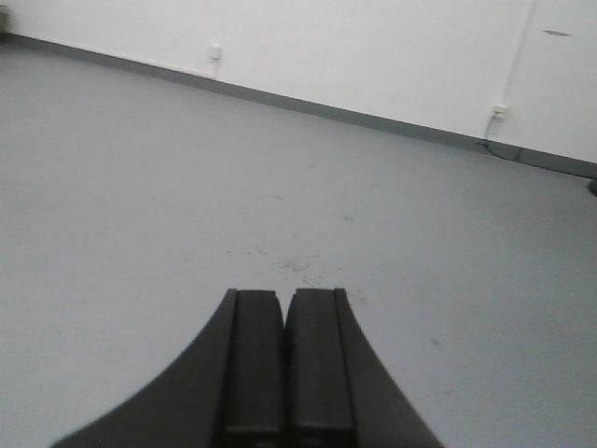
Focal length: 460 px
Which is closer: the spot at pixel x=229, y=66, the spot at pixel x=341, y=160? The spot at pixel x=341, y=160 sits closer.
Which is closer: the spot at pixel x=428, y=172, the spot at pixel x=146, y=261? The spot at pixel x=146, y=261 sits closer.
Which is closer: the spot at pixel x=569, y=213, the spot at pixel x=502, y=91? The spot at pixel x=569, y=213 sits closer.
distance camera the spot at pixel x=242, y=236 Close to 181 cm.
From the spot at pixel x=428, y=172, how far is the spot at pixel x=569, y=213? About 73 cm, straight-line.
